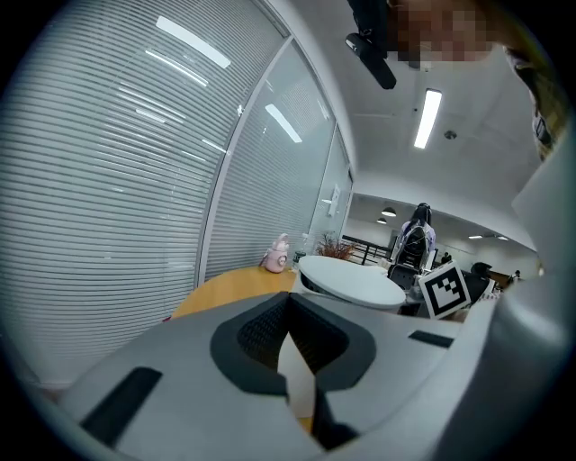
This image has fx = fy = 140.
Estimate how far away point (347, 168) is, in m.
2.223
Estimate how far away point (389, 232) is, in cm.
407.6
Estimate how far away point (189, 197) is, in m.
0.460
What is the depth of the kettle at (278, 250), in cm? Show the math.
True size ≈ 19.7 cm
Opposite edges: (269, 270), (287, 235)
Size in the image = √((287 − 269)² + (270 − 235)²) = 39 px
Distance from the camera = focal length × true size ÷ size in the image = 140 × 19.7 ÷ 39 = 70.7 cm
